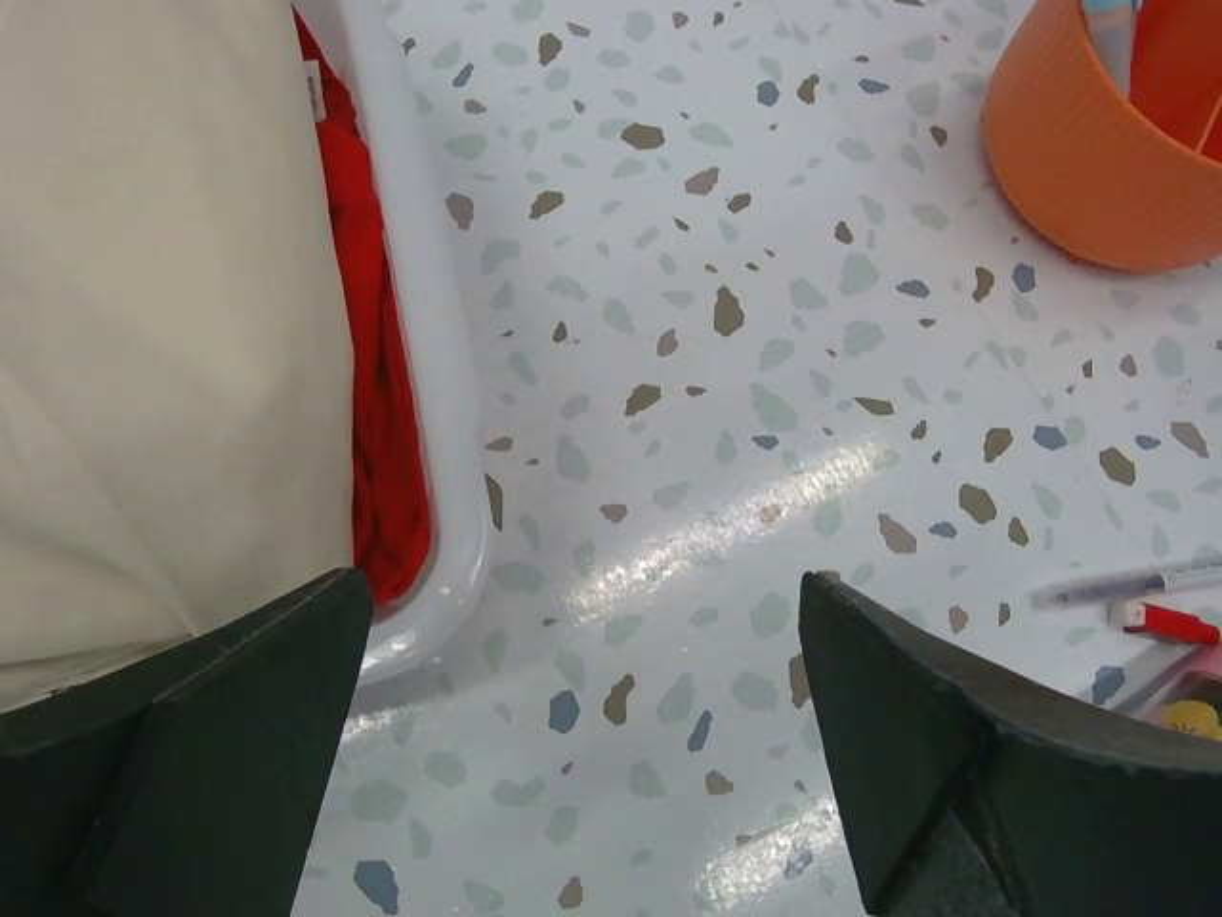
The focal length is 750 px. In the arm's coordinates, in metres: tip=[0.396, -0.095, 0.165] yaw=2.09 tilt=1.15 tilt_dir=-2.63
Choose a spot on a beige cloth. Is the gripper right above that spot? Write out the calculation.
Beige cloth: at (176, 352)
Where the gripper would land: (584, 644)
Gap right in the picture ≈ -0.101 m
Gap up in the picture ≈ 0.060 m
Picture right, in the arm's axes = (cos(yaw), sin(yaw)) = (cos(2.09), sin(2.09)) = (-0.496, 0.868)
Picture up, in the arm's axes = (-sin(yaw), cos(yaw)) = (-0.868, -0.496)
Move = gap right · picture right + gap up · picture up = -0.101 · (-0.496, 0.868) + 0.060 · (-0.868, -0.496) = (-0.002, -0.117) m
New position = tip + move = (0.396, -0.095) + (-0.002, -0.117) = (0.394, -0.212) m
Length of the move = √((-0.002)² + (-0.117)²) = 0.117 m
Lined up (within 0.02 m)? 0.117 ≥ 0.02, so no
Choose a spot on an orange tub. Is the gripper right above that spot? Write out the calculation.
Orange tub: at (1110, 176)
Where the gripper would land: (584, 644)
Gap right in the picture ≈ 0.212 m
Gap up in the picture ≈ 0.183 m
Picture right, in the arm's axes = (cos(yaw), sin(yaw)) = (cos(2.09), sin(2.09)) = (-0.496, 0.868)
Picture up, in the arm's axes = (-sin(yaw), cos(yaw)) = (-0.868, -0.496)
Move = gap right · picture right + gap up · picture up = 0.212 · (-0.496, 0.868) + 0.183 · (-0.868, -0.496) = (-0.264, 0.093) m
New position = tip + move = (0.396, -0.095) + (-0.264, 0.093) = (0.132, -0.002) m
Length of the move = √((-0.264)² + 0.093²) = 0.280 m
Lined up (within 0.02 m)? 0.280 ≥ 0.02, so no
